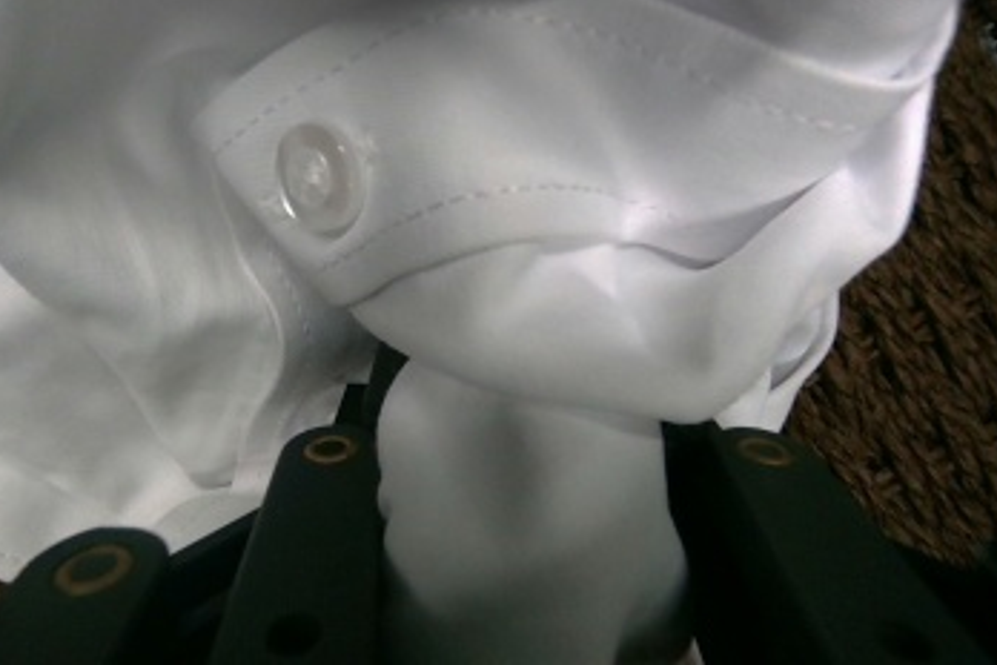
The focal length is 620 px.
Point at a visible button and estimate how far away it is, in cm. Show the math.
Pixel: (316, 161)
Edge pixels: (319, 127), (319, 230)
Size in pixels = 230 - 127 = 103 px
Physical size ~ 1.2 cm
Depth = focal length * physical size / size in pixels = 620 * 1.2 / 103 = 7.2 cm
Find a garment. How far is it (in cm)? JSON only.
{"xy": [562, 182], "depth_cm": 7.1}
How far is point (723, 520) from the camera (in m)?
0.07
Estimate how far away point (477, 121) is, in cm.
6.9
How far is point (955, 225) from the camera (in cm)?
11.6
